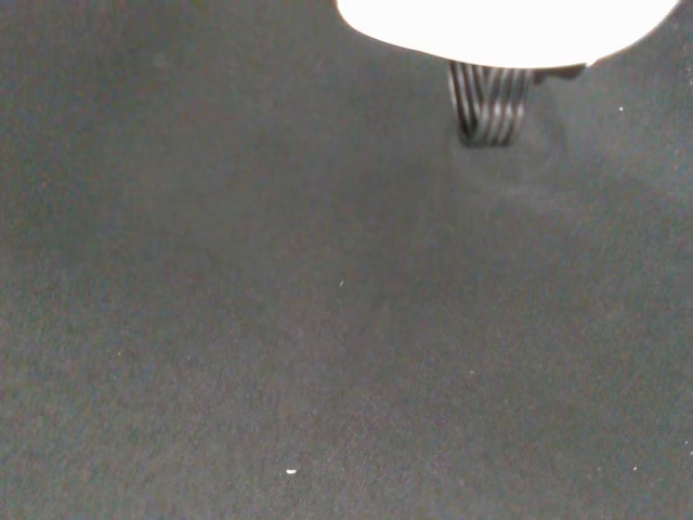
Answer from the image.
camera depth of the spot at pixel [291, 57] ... 23.6 cm
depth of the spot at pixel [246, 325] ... 23.0 cm
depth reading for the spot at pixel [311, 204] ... 23.3 cm
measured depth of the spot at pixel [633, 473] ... 22.7 cm
